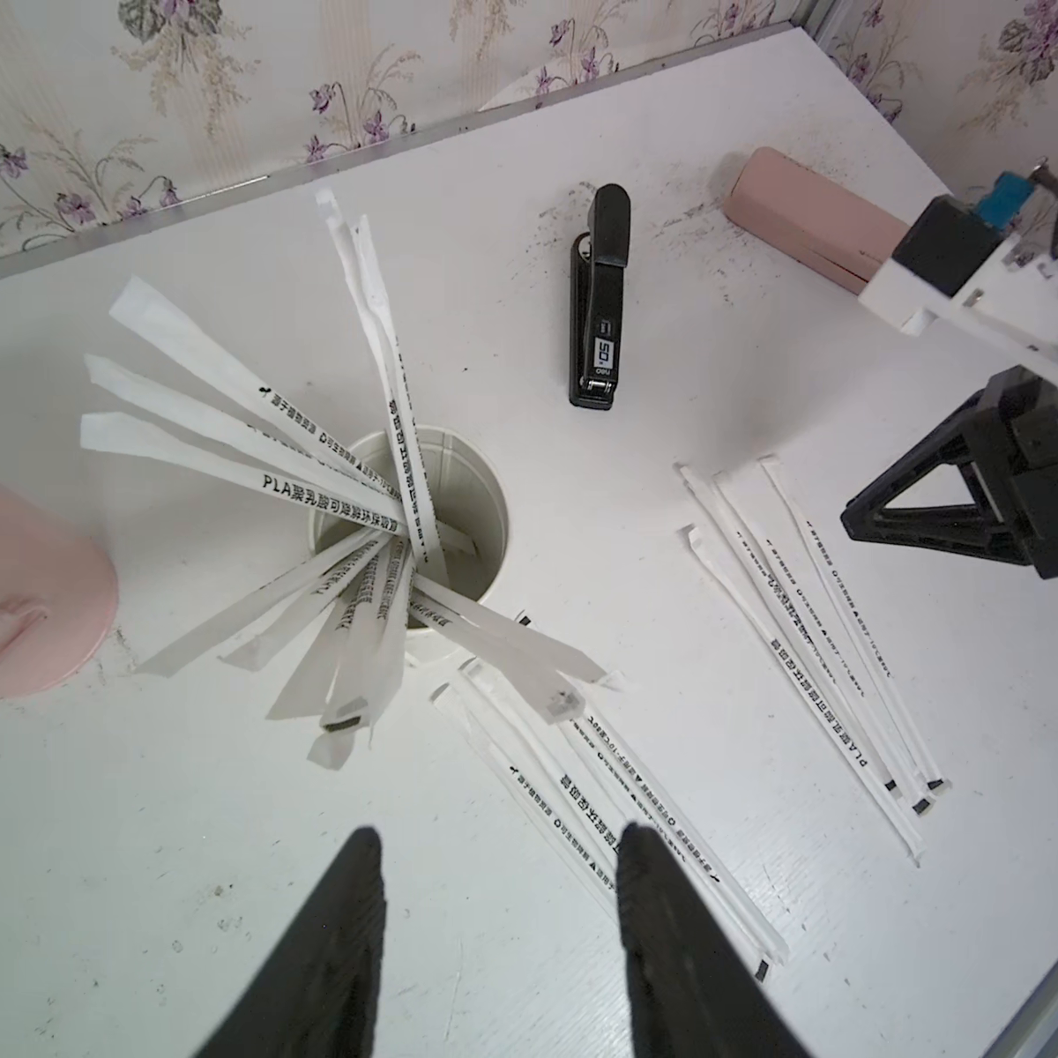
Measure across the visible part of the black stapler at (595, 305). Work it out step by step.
True size ≈ 15.3 cm
Opposite edges: (587, 407), (605, 185)
Apparent size = sqrt((605 - 587)^2 + (407 - 185)^2) = 223 px
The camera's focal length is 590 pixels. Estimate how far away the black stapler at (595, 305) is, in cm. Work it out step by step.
Depth = focal length * true size / apparent size = 590 * 15.3 / 223 = 40.5 cm
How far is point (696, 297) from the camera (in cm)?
49.4
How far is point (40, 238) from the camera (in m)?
0.432
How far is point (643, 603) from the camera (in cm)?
39.8
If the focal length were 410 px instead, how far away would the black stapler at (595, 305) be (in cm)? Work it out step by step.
Depth = focal length * true size / apparent size = 410 * 15.3 / 223 = 28.1 cm
